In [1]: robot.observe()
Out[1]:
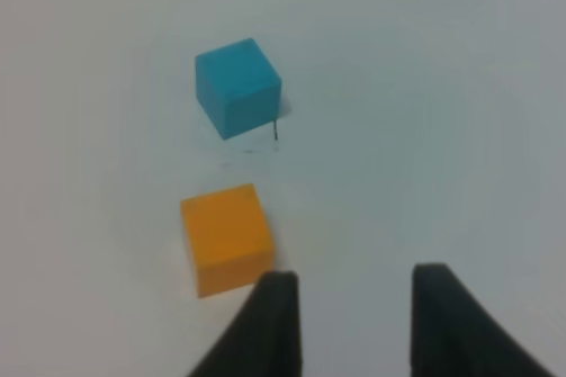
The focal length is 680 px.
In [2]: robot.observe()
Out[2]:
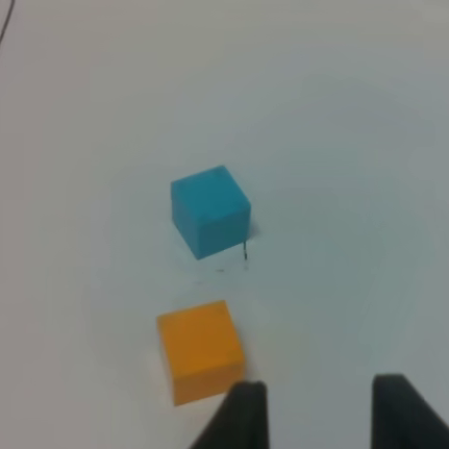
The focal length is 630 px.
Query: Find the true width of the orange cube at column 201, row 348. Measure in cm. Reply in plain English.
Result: 4.1 centimetres, roughly.
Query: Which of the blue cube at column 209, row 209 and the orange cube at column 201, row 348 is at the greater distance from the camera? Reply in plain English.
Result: The blue cube is more distant.
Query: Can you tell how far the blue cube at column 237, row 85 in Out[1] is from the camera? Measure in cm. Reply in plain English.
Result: Around 41.1 centimetres.
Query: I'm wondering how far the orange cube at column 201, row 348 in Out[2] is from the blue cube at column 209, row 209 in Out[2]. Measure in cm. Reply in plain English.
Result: Straight line: 10.1 centimetres.
